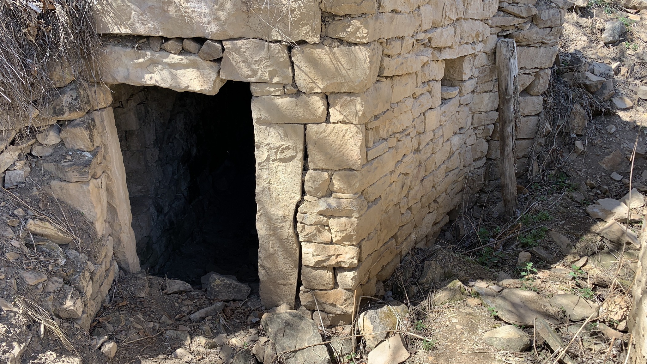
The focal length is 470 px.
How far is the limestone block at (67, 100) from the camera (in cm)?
315.2
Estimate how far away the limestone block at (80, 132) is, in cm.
321.3
